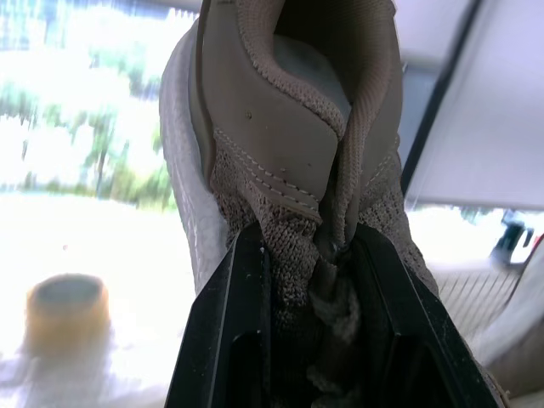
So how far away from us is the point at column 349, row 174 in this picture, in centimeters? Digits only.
7.3

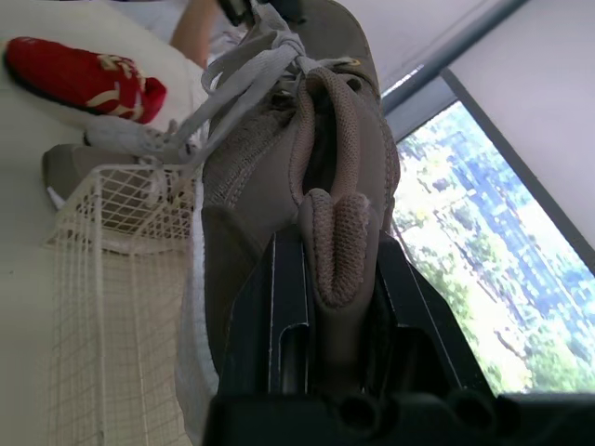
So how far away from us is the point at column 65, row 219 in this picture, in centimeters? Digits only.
31.5

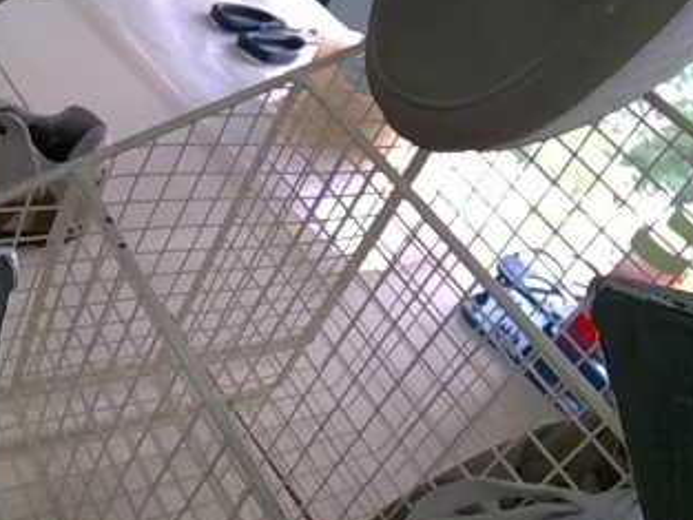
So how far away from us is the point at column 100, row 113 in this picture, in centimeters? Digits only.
55.0

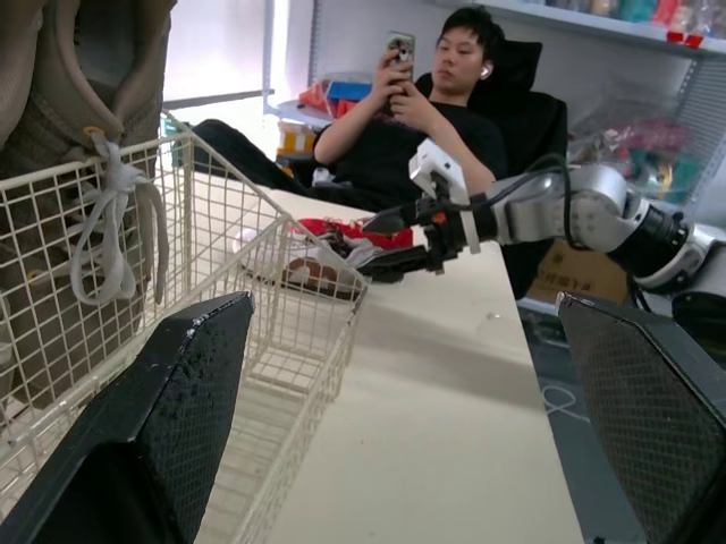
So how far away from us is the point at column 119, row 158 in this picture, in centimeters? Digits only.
19.8

